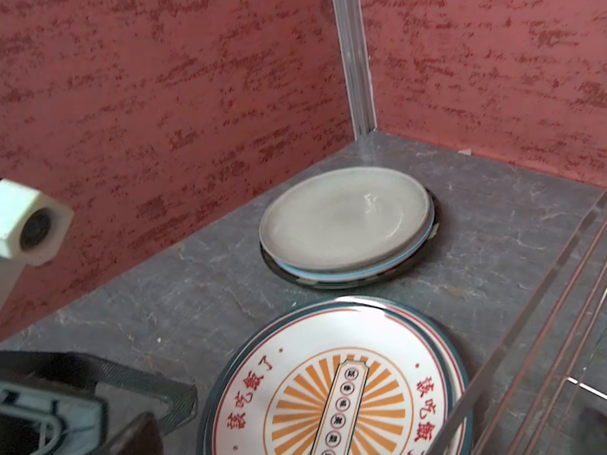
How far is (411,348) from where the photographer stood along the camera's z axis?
13.49 inches

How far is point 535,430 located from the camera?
287 millimetres

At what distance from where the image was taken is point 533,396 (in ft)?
1.025

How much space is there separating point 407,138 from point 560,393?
1.639ft

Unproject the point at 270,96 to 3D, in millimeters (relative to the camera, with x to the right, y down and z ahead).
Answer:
(-51, -206, 700)

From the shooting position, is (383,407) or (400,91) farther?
(400,91)

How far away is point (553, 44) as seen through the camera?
1.555 ft

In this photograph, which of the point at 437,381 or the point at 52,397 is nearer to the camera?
the point at 52,397

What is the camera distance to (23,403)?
152 mm

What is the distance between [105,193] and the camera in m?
0.602

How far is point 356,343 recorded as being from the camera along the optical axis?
0.369 metres

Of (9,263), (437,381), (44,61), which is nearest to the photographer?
(9,263)

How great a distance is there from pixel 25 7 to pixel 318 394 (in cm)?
49.5

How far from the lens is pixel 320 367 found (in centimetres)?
36.3

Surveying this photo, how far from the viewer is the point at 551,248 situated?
427 mm

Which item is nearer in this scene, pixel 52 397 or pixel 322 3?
pixel 52 397

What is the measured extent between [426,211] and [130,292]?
372 millimetres

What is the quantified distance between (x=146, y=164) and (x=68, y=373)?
40.8cm

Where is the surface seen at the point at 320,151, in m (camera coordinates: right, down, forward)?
(0.037, -0.138, 0.800)

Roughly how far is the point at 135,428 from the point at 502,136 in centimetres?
63.1

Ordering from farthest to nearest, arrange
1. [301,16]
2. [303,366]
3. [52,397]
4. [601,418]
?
[301,16] → [303,366] → [52,397] → [601,418]

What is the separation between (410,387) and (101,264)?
1.570 ft

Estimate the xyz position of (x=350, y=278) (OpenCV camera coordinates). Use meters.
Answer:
(0.051, 0.048, 0.430)
